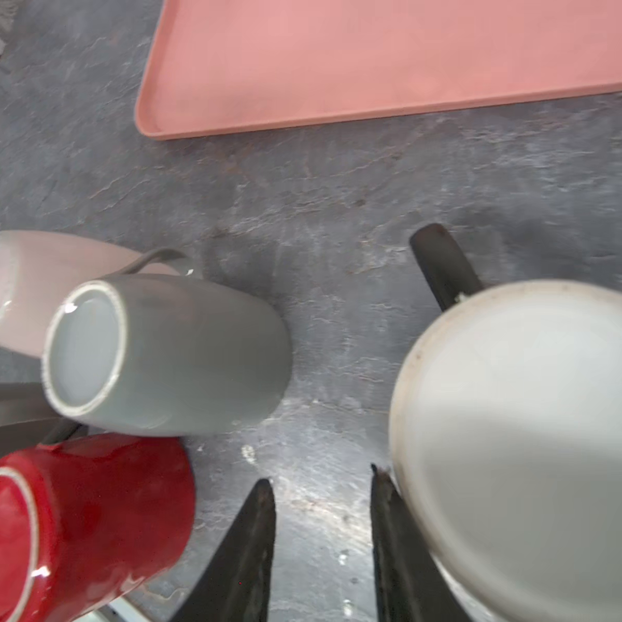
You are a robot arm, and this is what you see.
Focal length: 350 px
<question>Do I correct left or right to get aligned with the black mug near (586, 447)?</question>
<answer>right</answer>
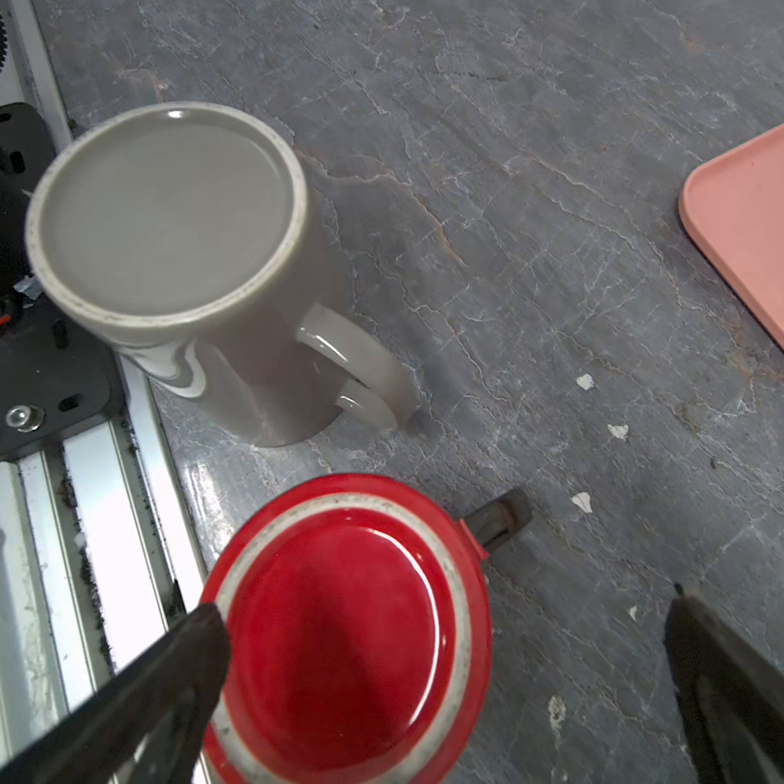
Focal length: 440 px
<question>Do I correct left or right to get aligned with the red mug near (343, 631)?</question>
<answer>left</answer>
